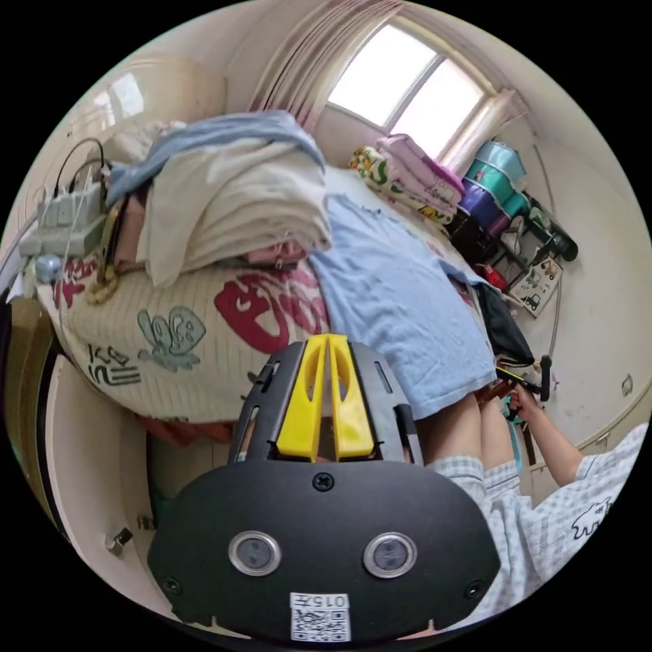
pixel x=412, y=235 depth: 74 centimeters
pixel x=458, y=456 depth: 25 centimeters
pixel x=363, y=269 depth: 39 centimeters
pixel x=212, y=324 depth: 20 centimeters
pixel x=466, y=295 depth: 73 centimeters
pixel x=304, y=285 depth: 30 centimeters
